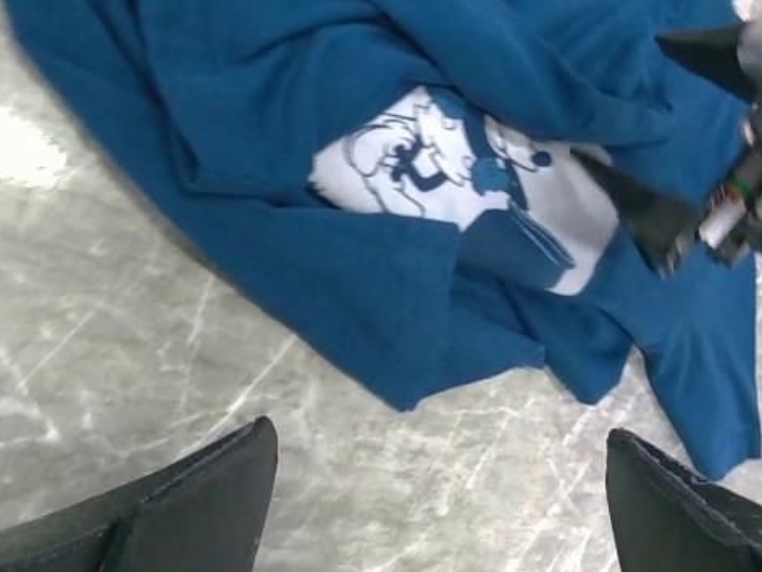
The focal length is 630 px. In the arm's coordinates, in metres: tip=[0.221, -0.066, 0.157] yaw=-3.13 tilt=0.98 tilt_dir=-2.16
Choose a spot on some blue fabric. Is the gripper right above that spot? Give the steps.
Blue fabric: pixel (213, 81)
Where the gripper would land: (222, 370)
Error right in the image ≈ -0.012 m
Error up in the image ≈ 0.105 m
Image right, in the arm's axes = (cos(yaw), sin(yaw)) = (cos(-3.13), sin(-3.13)) = (-1.000, -0.012)
Image up, in the arm's axes = (-sin(yaw), cos(yaw)) = (0.012, -1.000)
Move = error right × image right + error up × image up = -0.012 × (-1.000, -0.012) + 0.105 × (0.012, -1.000) = (0.013, -0.105) m
New position = tip + move = (0.221, -0.066) + (0.013, -0.105) = (0.234, -0.171) m
Distance to move = √(0.013² + (-0.105)²) = 0.106 m
Lined up (within 0.02 m)? 0.106 ≥ 0.02, so no
